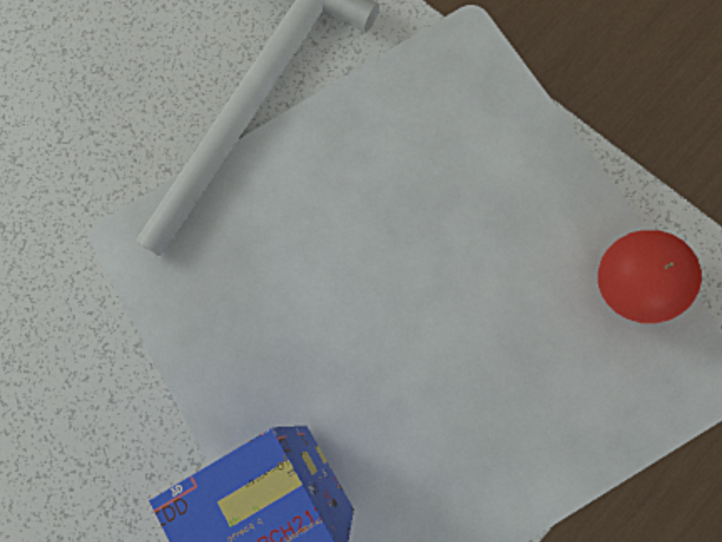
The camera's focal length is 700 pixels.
[request] camera distance: the box seen at (256, 524) less than the hammer seen at (256, 84)? (yes/no)
[reply] Yes.
[request] Where along the depth axis is the spot at pixel (629, 208), counting from the camera, in mm? Number only.
[reply] 601
[request] For this image, determine the depth of the spot at pixel (236, 240). Measure in mm. Number only.
[reply] 599
[request] From the camera's viewpoint, is the spot at pixel (365, 10) closer in than the spot at pixel (679, 129)? (yes/no)
[reply] Yes.
